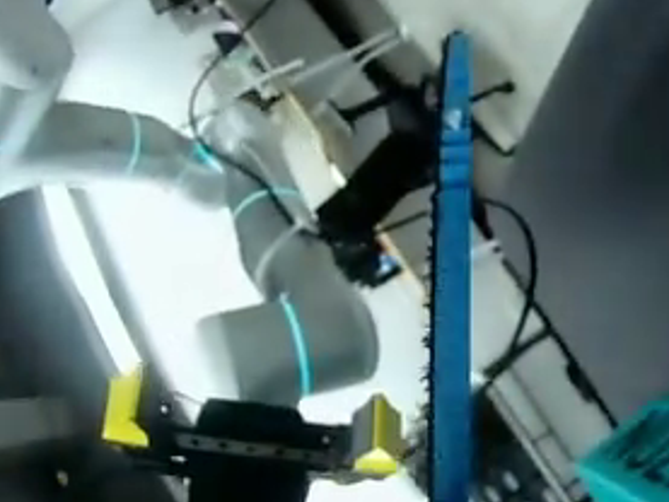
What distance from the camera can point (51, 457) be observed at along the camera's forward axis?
269.2 cm

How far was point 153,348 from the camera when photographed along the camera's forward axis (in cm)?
340.9

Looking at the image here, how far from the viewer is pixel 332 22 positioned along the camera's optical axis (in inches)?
146.89

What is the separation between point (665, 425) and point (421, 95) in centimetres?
189.9

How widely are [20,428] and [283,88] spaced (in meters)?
2.429

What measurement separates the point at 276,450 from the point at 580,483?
3295 mm

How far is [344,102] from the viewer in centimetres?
342.9

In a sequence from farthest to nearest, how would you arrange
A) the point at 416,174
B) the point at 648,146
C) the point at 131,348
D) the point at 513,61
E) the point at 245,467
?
the point at 131,348
the point at 416,174
the point at 513,61
the point at 648,146
the point at 245,467

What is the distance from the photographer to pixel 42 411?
101.98 inches

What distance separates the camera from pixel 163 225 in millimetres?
3570

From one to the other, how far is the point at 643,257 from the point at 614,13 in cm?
26.4

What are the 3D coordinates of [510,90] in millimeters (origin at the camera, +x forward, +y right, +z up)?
(2043, 720, 716)

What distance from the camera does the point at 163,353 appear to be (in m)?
3.391

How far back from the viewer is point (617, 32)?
32.2 centimetres

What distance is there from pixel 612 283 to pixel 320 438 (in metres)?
0.457

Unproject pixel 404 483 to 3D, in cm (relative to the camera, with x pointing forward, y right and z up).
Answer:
(290.8, 39.6, -143.6)

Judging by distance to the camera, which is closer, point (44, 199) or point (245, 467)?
point (245, 467)

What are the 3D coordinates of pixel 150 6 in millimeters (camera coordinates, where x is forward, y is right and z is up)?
(3990, -1729, 2195)

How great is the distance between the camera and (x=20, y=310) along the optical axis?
321.9 centimetres

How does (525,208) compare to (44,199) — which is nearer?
(525,208)

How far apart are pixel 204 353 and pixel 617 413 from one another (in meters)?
0.714

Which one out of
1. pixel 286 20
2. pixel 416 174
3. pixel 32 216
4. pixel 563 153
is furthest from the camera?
pixel 286 20

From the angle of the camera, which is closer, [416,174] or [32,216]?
[416,174]
